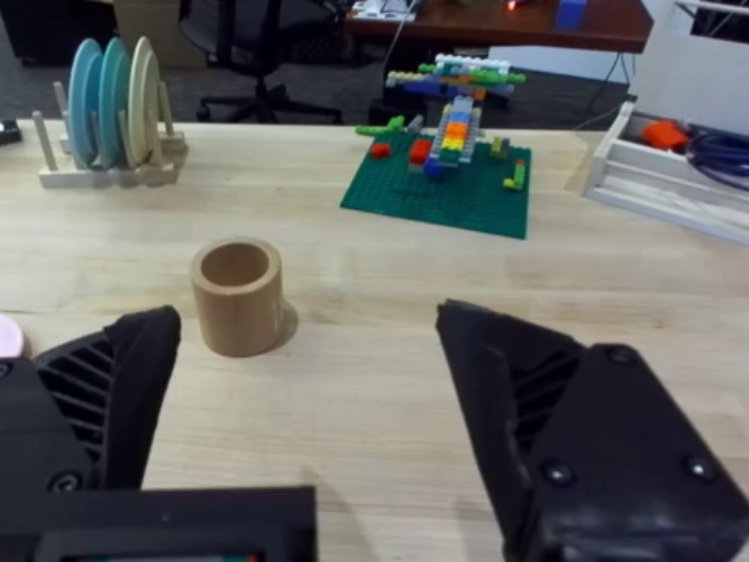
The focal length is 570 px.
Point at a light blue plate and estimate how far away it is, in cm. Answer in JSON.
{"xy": [116, 72], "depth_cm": 49.0}
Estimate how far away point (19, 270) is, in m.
0.450
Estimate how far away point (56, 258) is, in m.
0.462
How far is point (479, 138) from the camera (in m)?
0.613
